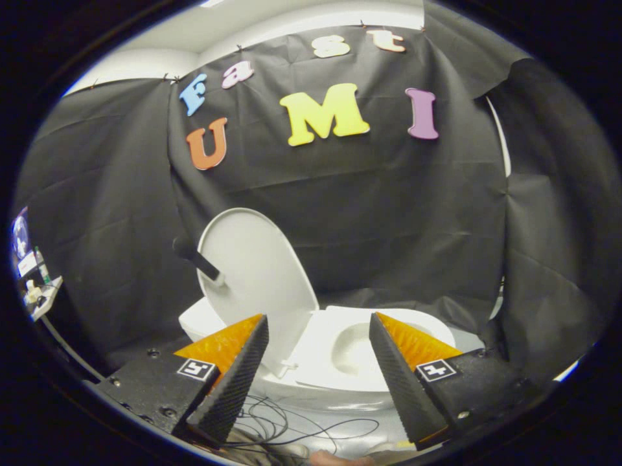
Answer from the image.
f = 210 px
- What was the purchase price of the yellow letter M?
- The photo cannot show that.
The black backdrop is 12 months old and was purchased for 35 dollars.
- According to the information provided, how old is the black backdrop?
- It is 12 months old.
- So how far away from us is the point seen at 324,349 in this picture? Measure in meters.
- 0.467 m
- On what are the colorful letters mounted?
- The colorful letters are mounted on a black cloth backdrop.
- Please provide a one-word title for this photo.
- Toilet
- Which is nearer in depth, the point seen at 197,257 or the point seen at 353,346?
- the point seen at 197,257
